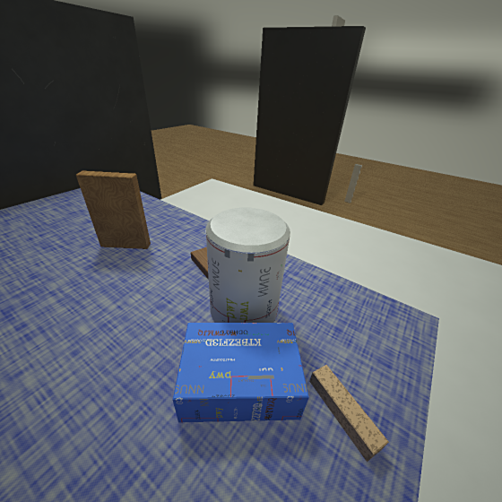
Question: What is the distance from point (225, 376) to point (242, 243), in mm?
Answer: 98

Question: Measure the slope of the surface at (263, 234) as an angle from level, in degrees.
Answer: 0

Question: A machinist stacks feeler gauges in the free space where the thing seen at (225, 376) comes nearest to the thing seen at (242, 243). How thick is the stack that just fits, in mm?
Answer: 10

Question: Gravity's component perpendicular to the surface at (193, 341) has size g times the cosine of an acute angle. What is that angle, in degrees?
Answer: 0

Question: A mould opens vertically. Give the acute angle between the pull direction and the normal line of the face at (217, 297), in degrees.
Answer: 90

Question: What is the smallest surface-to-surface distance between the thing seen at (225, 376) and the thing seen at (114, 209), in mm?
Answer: 182

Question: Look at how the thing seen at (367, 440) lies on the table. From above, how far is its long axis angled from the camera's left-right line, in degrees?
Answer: 62

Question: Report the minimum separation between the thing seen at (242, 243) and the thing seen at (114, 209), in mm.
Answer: 141

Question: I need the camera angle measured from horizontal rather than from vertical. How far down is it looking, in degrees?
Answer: 35

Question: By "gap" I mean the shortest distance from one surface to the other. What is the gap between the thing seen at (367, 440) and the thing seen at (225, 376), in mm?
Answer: 14

